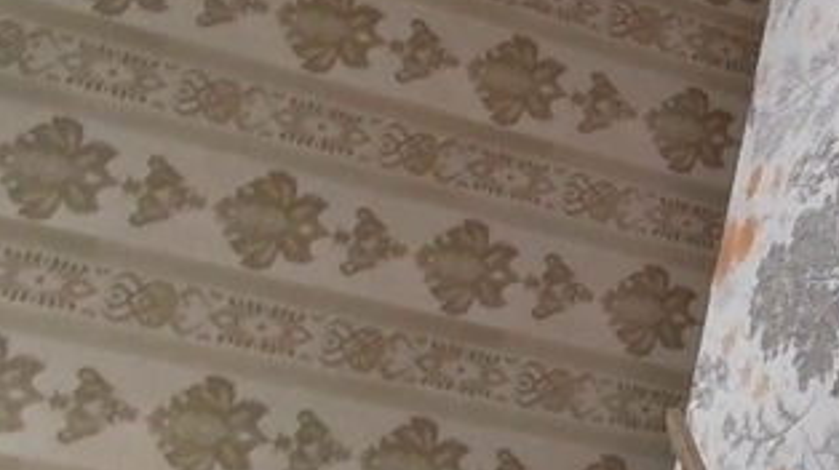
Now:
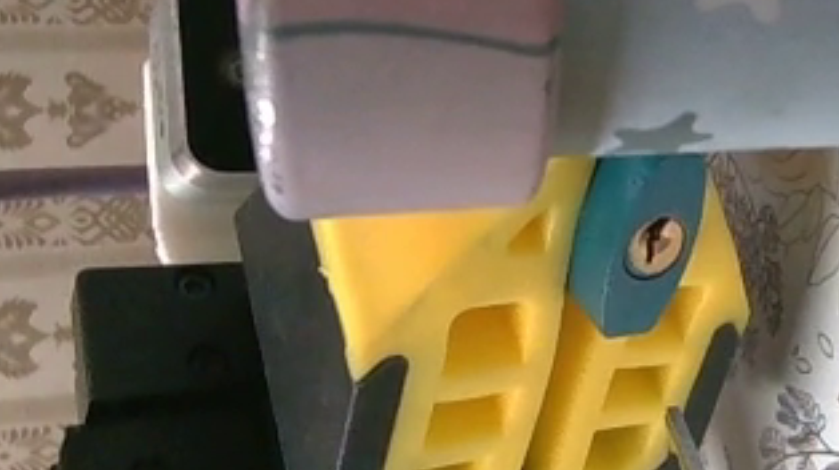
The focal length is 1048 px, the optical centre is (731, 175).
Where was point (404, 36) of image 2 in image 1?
moved
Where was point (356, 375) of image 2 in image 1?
out of view
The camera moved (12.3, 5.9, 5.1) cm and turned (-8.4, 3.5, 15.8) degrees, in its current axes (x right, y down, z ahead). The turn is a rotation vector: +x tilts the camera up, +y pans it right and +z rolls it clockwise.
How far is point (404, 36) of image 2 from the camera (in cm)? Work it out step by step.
In image 1: it moved, so can't triangulate
Estimated depth ≈ 5.9 cm
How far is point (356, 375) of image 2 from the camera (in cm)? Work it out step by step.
In image 1: out of view, so can't triangulate
Estimated depth ≈ 11.9 cm
